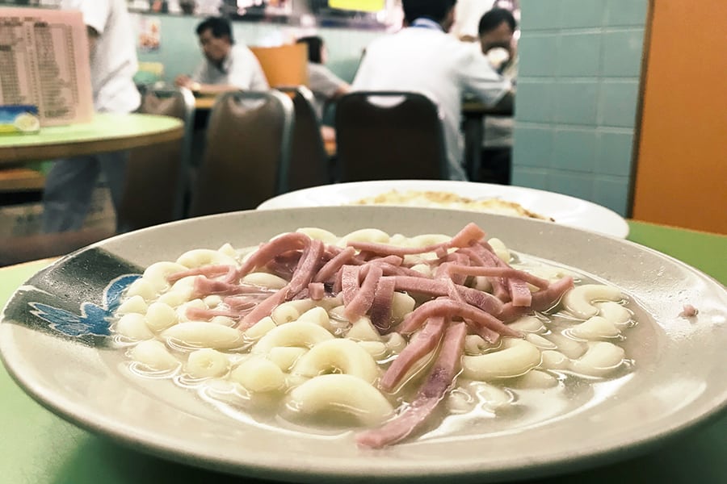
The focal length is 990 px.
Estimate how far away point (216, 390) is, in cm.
28.8
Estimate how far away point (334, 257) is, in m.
0.35
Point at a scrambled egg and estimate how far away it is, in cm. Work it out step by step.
Pixel: (449, 202)
Opposite edges: (355, 201), (552, 220)
Span in the image = sqrt((552 - 355)^2 + (220 - 201)^2) = 198 px
True span: about 10.1 cm
Distance = focal length * true span / span in the image = 990 * 10.1 / 198 = 50.5 cm
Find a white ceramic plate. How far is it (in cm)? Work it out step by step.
Pixel: (464, 189)
Opposite edges: (264, 202), (623, 219)
Span in the image = sqrt((623 - 264)^2 + (219 - 202)^2) = 359 px
True span: about 18.3 cm
Distance = focal length * true span / span in the image = 990 * 18.3 / 359 = 50.5 cm
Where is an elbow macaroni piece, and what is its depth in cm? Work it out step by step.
Pixel: (341, 398)
Opposite edges: (291, 391), (391, 406)
Span in the image = sqrt((391 - 291)^2 + (406 - 391)^2) = 101 px
True span: about 2.9 cm
Distance = focal length * true span / span in the image = 990 * 2.9 / 101 = 28.4 cm
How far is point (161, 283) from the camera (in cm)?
36.0
